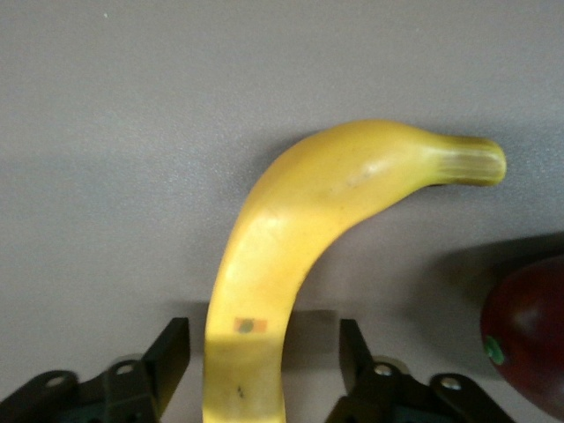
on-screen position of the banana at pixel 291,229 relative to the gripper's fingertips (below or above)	above
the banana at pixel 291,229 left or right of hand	right
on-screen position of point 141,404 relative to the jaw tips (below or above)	below
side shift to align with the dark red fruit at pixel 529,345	89 millimeters to the right
